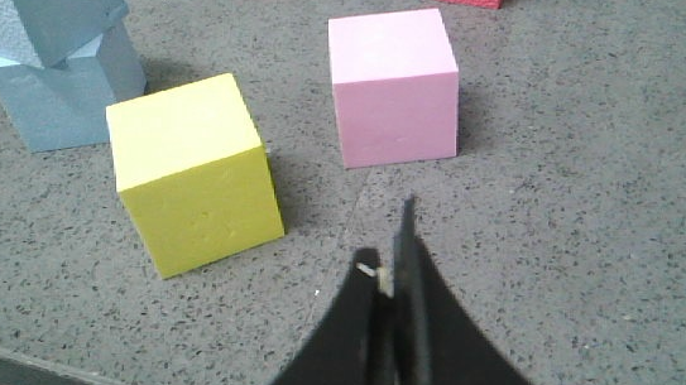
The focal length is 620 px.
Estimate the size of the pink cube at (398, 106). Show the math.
Actual size ≈ 8.2 cm
Edge pixels: (388, 12), (404, 161)
Size in the image = √((404 - 388)² + (161 - 12)²) = 150 px
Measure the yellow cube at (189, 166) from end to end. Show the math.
Actual size ≈ 8.3 cm
Edge pixels: (164, 91), (220, 258)
Size in the image = √((220 - 164)² + (258 - 91)²) = 176 px
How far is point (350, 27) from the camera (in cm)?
33.7
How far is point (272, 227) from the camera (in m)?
0.300
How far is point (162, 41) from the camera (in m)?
0.449
